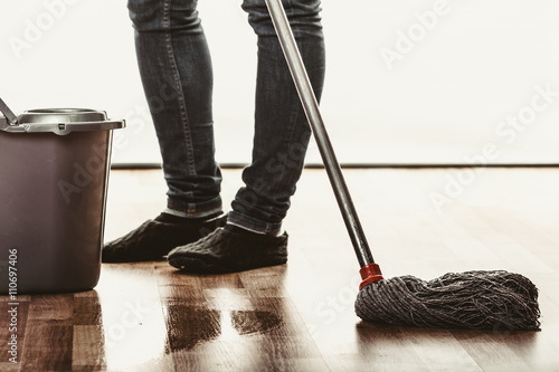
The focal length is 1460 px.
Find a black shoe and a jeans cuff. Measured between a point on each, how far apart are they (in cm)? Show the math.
Black shoe: pixel (157, 239), depth ≈ 285.8 cm
Jeans cuff: pixel (253, 223), depth ≈ 279.7 cm
Difference across the image ≈ 19.2 cm
Depth difference = 285.8 − 279.7 = 6.1 cm
Distance = √(difference across the image² + depth difference²) = √(19.2² + 6.1²) = 20.1 cm
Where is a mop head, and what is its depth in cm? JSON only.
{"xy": [454, 302], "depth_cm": 237.9}
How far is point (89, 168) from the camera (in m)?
2.537
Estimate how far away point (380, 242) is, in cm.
304.5
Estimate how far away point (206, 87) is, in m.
2.871
